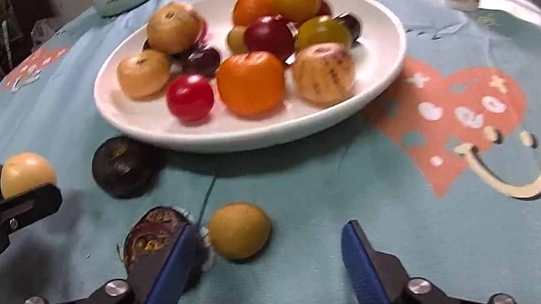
Which way, rightward or leftward in the camera's view, must the brown-mottled dark fruit at pixel (152, 234) be slid to knock into the small yellow fruit at pixel (239, 230)?
Answer: rightward
To reach the small yellow fruit at pixel (239, 230) starting at the brown-mottled dark fruit at pixel (152, 234), which would be the wrong way to move in the image, left or right?
Answer: left
